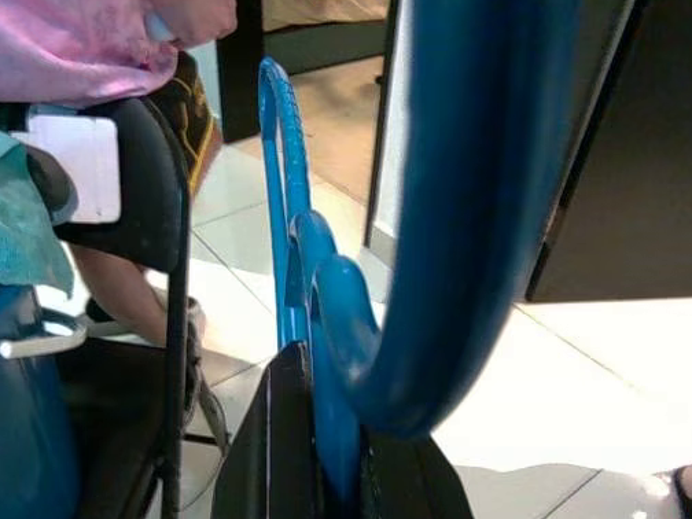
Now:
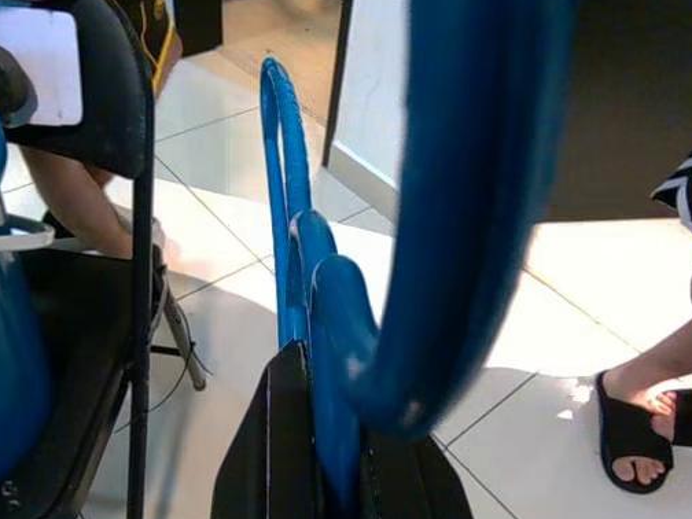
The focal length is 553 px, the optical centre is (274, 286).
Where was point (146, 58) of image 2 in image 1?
[184, 155]
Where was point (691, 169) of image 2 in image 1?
out of view
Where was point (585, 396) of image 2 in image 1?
[661, 495]
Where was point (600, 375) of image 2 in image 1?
[678, 473]
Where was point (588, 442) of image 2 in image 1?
out of view
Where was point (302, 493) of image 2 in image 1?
on the gripper
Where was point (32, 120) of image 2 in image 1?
[72, 218]
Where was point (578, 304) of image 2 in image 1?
[644, 391]
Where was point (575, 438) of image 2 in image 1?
out of view
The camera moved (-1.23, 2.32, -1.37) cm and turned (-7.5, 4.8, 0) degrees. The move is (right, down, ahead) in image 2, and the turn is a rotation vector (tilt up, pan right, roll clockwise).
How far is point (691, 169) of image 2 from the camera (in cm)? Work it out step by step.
Match in image 1: out of view, so can't triangulate
Estimated depth ~ 73.0 cm
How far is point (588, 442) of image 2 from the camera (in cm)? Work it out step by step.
Match in image 1: out of view, so can't triangulate
Estimated depth ~ 97.3 cm
